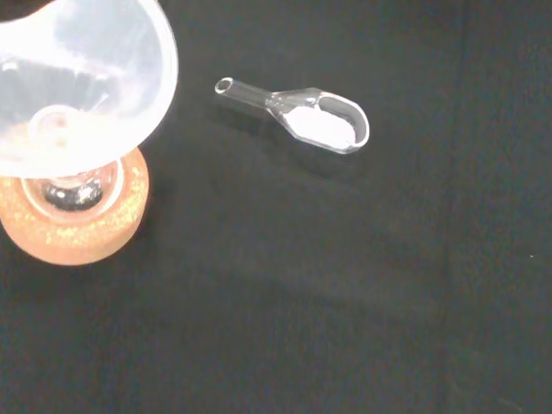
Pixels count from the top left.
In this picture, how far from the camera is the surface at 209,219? 366 millimeters
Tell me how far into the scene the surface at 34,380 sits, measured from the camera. 306 millimeters
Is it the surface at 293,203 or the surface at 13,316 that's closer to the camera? the surface at 13,316
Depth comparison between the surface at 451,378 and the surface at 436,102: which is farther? the surface at 436,102
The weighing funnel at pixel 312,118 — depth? 401 millimeters
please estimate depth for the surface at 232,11 428 millimeters
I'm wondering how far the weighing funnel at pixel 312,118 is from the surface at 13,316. 218 millimeters
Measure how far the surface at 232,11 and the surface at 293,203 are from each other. 149 millimeters
